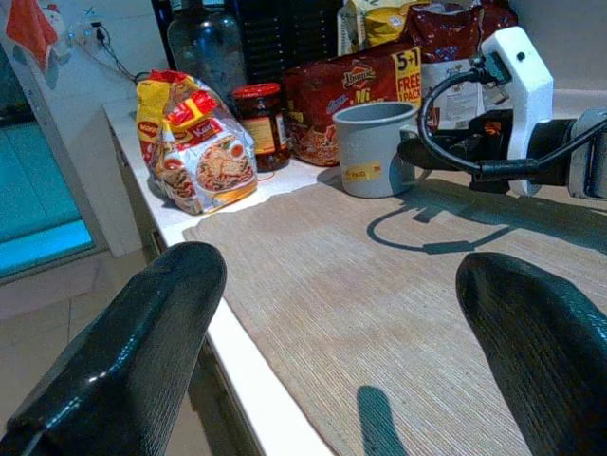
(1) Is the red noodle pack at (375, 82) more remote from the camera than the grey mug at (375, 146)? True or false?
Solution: True
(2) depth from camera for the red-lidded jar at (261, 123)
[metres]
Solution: 0.489 m
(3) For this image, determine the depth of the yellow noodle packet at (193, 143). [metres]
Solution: 0.407 m
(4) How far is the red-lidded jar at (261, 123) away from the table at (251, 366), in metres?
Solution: 0.343 m
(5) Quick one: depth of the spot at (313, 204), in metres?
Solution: 0.400 m
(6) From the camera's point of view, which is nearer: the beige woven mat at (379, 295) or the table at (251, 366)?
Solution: The table
